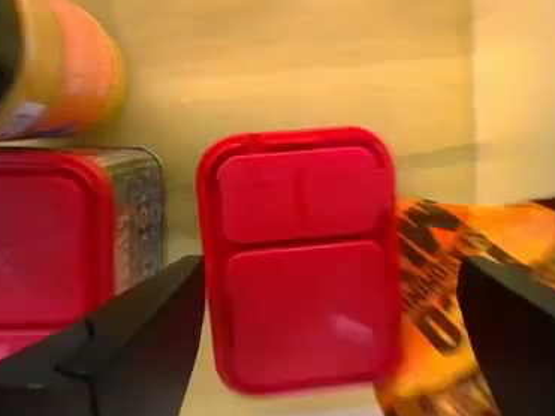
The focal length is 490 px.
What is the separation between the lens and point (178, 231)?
0.633 feet

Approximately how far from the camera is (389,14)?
0.186 m

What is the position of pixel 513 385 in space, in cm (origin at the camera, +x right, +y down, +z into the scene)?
(4.2, 3.2, 8.6)

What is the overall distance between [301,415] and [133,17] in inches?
6.86

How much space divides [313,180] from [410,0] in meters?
0.118

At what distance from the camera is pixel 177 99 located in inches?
7.32

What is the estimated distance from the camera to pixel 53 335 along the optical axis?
7.0 cm

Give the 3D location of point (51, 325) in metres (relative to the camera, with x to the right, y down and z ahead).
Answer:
(-0.049, 0.025, 0.106)

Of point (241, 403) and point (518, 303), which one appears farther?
point (241, 403)

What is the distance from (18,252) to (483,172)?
17.2 centimetres

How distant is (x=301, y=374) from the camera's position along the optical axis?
112 mm

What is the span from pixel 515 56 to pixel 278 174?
0.142 meters

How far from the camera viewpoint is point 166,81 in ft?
0.606

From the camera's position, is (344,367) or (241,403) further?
(241,403)

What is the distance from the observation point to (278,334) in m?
0.110

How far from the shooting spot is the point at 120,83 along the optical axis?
6.97 inches

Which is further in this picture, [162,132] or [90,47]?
[162,132]
